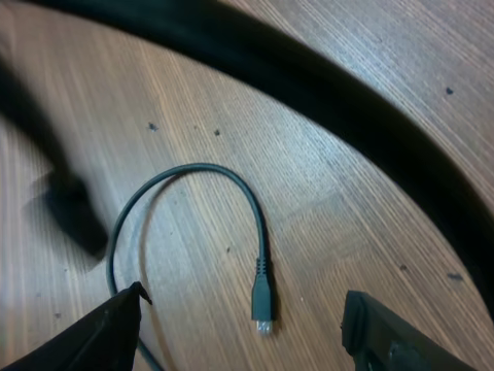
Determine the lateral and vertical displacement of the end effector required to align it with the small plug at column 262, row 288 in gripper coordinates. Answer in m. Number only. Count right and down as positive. (0.010, 0.077)
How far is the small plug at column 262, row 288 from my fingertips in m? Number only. 0.122
